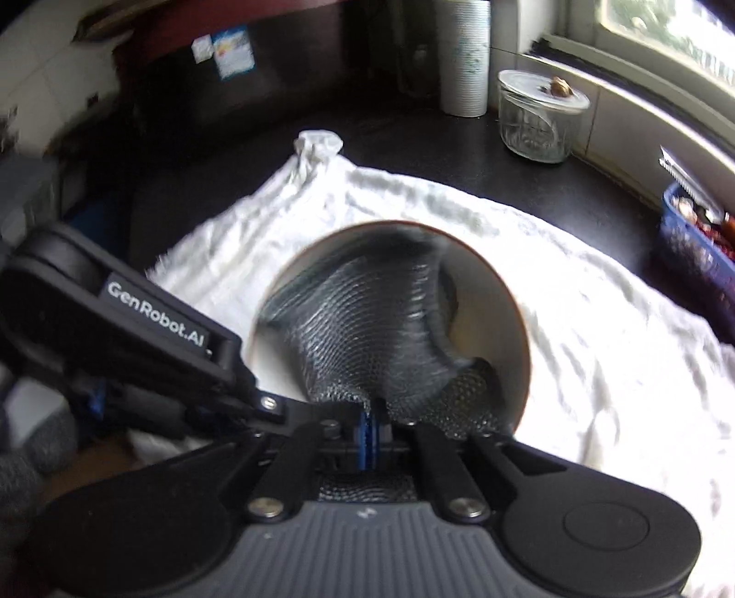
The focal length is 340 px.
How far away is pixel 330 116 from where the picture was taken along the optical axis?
42.1cm

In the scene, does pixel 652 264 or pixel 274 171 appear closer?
pixel 652 264

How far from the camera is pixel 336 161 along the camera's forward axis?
30.7cm

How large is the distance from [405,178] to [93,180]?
0.594 meters

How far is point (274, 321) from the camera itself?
0.125m

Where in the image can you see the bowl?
(487, 293)

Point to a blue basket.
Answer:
(694, 239)

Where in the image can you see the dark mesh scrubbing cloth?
(367, 322)

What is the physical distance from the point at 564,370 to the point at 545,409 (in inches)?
1.13

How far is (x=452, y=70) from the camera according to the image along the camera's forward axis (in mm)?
343

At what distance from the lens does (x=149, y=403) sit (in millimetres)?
131

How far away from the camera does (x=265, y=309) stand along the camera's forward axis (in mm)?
127

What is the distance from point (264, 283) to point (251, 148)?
0.843 feet

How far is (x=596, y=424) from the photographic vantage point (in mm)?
152

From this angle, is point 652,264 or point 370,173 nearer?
point 652,264

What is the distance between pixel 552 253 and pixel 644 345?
0.098 m

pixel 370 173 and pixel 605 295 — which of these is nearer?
pixel 605 295

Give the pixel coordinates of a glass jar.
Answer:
[540, 120]

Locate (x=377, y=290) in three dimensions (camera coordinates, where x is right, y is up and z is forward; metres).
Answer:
(0.003, 0.011, 0.116)

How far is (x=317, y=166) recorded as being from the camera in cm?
29.4

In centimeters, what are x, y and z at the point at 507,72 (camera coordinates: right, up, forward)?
(15.5, 27.8, 27.9)
